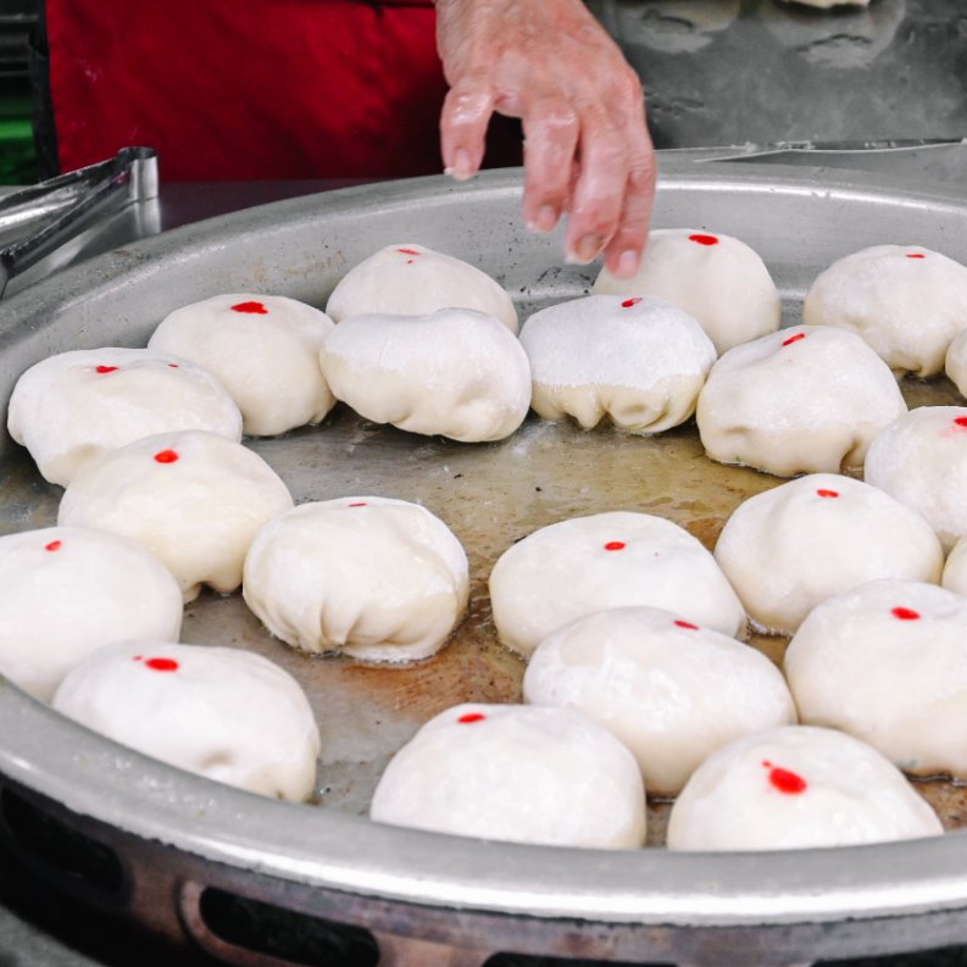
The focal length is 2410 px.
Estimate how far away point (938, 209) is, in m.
1.144
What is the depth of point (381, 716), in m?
0.886
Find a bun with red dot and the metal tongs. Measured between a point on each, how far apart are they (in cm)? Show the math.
Bun with red dot: pixel (516, 781), depth ≈ 77.9 cm
Metal tongs: pixel (24, 254), depth ≈ 108.2 cm
Difference in the image plane ≈ 30.8 cm
Depth difference = 108.2 - 77.9 = 30.3 cm
Distance = √(difference in the image plane² + depth difference²) = √(30.8² + 30.3²) = 43.2 cm
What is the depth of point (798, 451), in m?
1.022
